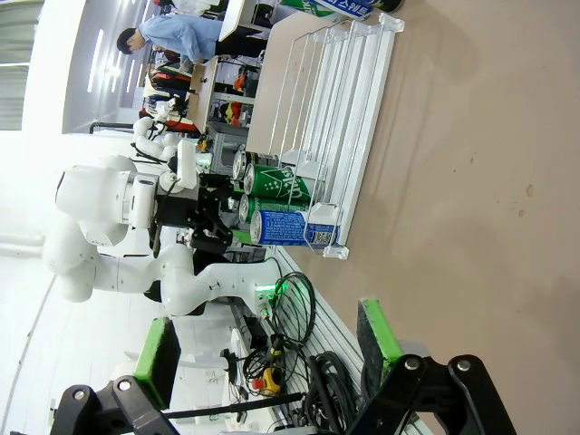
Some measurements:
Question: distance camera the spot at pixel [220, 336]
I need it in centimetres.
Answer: 352.8 centimetres.

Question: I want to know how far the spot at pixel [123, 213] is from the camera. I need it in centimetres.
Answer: 46.6 centimetres.

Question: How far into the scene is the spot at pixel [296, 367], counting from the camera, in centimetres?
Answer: 94.5 centimetres.

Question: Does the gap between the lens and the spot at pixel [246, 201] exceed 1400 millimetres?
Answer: No.

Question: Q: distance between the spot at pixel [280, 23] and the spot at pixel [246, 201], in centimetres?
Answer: 69.0 centimetres.

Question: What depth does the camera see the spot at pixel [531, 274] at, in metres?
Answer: 0.237 metres.

